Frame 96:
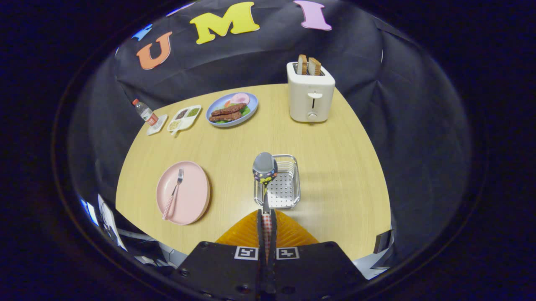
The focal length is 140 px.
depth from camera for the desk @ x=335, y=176 0.312 m
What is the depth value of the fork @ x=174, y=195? 0.311 m
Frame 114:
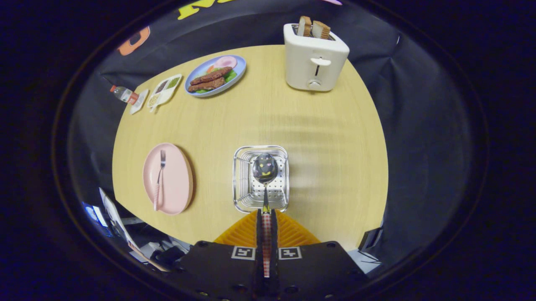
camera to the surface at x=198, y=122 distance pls 0.318 m
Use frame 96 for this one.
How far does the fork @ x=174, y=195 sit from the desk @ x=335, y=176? 0.462 m
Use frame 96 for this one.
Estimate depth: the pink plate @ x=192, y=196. 0.309 m
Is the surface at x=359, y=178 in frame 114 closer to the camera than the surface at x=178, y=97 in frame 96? yes
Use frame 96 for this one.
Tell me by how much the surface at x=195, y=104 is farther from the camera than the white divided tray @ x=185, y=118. 0.090 m
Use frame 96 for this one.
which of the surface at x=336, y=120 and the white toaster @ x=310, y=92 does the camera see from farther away the surface at x=336, y=120
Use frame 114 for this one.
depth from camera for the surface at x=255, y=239 0.081 m
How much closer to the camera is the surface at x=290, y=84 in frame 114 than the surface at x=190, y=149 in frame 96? 0.119 m
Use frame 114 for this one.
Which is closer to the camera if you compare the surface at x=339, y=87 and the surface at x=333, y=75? the surface at x=333, y=75
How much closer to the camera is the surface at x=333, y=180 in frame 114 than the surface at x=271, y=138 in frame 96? 0.135 m
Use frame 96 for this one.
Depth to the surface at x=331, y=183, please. 0.301 m
